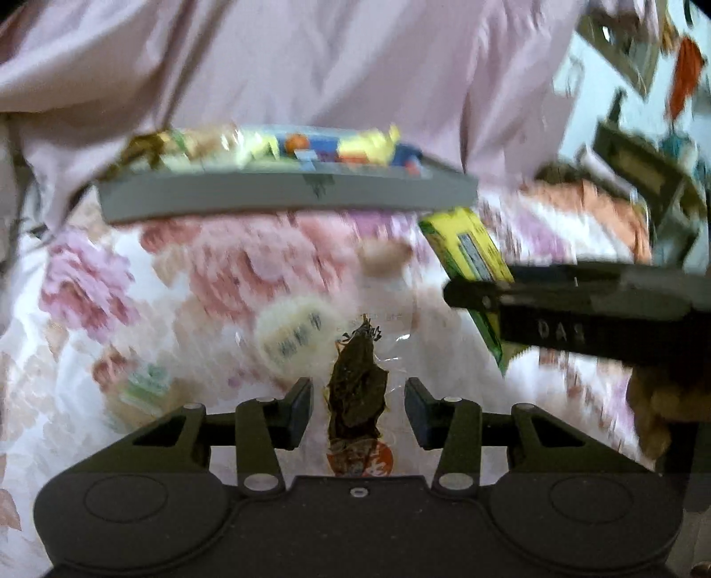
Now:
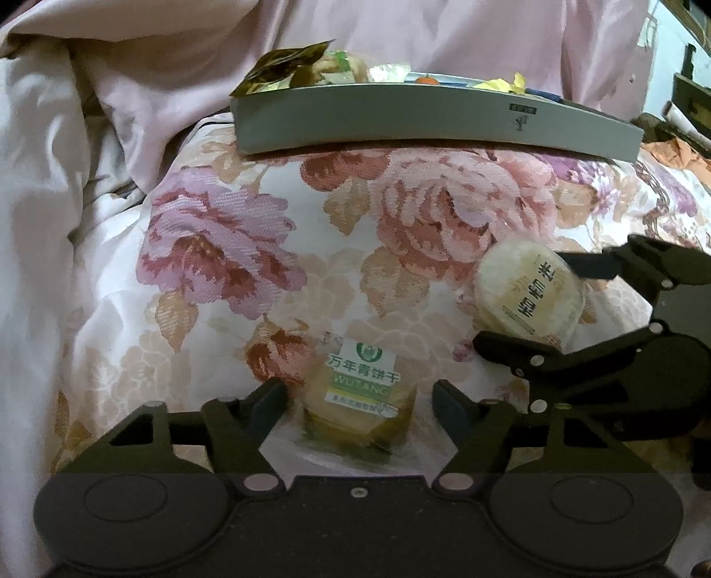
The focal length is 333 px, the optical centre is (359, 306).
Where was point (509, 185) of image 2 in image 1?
[305, 246]
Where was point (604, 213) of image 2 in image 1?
[425, 263]
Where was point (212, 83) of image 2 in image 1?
[115, 140]
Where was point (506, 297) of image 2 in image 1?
[271, 341]
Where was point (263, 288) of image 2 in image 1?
[111, 322]
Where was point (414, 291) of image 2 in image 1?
[210, 332]
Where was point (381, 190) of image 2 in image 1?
[193, 253]
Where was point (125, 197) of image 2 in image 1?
[39, 236]
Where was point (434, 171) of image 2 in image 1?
[235, 237]
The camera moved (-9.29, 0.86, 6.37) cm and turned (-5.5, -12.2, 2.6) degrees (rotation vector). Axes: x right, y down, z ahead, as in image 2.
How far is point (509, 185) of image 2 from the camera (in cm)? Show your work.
Same point in image 1: (305, 246)
Lens distortion: too large to triangulate
Estimated depth ≈ 20.1 cm
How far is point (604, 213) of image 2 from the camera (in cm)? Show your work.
Same point in image 1: (425, 263)
Lens distortion: too large to triangulate
Estimated depth ≈ 23.3 cm
